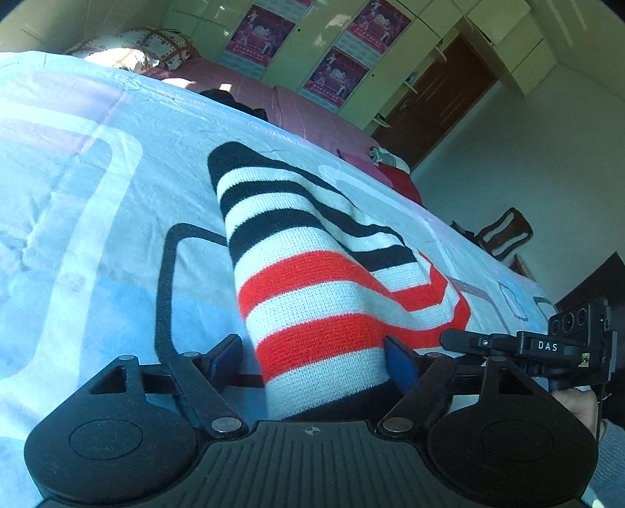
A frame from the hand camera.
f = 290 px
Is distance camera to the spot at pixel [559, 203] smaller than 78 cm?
no
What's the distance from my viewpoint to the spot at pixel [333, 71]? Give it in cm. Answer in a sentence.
Relative to the camera, the spot at pixel [333, 71] sits at a depth of 198.3 cm.
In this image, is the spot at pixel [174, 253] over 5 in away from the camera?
yes
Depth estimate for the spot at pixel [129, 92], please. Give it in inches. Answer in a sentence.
Relative to the camera, the spot at pixel [129, 92] sits at a depth of 9.9 in.
